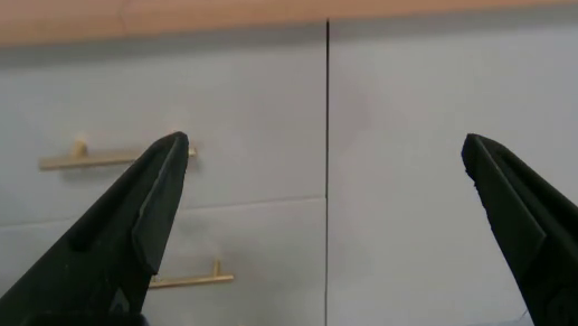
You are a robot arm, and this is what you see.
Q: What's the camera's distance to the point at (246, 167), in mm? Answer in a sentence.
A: The camera is separated from the point at (246, 167) by 372 millimetres.
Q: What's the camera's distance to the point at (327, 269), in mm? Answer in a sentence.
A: The camera is separated from the point at (327, 269) by 533 millimetres.
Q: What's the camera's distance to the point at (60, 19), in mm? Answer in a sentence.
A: The camera is separated from the point at (60, 19) by 253 millimetres.
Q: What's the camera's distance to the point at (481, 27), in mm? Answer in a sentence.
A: The camera is separated from the point at (481, 27) by 272 millimetres.
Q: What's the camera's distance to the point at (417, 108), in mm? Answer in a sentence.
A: The camera is separated from the point at (417, 108) by 327 millimetres.
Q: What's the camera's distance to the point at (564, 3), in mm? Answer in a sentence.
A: The camera is separated from the point at (564, 3) by 266 millimetres.
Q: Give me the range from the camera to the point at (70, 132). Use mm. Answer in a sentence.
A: Along the camera's viewing axis, the point at (70, 132) is 324 millimetres out.
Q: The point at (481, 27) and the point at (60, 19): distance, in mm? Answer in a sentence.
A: Taking depth into account, the point at (481, 27) and the point at (60, 19) are 306 millimetres apart.
